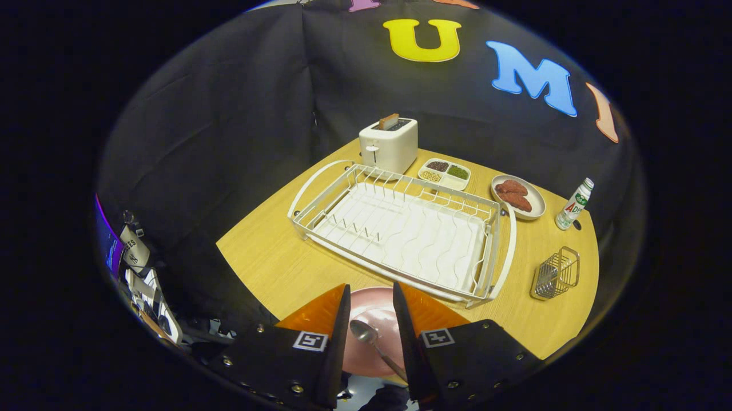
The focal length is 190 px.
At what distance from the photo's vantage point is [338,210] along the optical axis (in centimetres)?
47.3

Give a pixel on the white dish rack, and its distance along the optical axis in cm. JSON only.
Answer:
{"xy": [400, 228], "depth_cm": 41.3}

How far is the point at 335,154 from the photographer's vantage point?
76.9 cm

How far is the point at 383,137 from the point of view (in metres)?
0.462

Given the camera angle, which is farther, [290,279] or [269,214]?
[269,214]

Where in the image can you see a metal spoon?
(366, 331)

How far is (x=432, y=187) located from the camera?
1.382ft

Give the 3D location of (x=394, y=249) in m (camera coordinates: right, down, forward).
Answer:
(0.046, 0.085, 0.368)

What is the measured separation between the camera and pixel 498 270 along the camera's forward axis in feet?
0.991

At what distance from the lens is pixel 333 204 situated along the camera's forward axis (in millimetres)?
488

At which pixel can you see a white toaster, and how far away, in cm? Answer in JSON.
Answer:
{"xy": [388, 145], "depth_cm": 47.1}

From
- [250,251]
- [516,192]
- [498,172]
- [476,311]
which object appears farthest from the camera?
[498,172]

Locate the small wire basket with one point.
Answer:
(556,275)

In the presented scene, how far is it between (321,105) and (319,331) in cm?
114.1

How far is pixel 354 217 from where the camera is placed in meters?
0.450

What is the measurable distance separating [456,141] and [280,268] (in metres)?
0.784

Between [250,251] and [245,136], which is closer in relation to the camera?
[250,251]

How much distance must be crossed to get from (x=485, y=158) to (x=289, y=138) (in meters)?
0.949

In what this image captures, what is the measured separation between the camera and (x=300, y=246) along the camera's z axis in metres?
0.401

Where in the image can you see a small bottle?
(574, 204)

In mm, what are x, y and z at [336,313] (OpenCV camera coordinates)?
(-21, 70, 96)

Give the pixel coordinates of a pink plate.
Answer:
[359, 357]

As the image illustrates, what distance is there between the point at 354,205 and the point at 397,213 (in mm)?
115
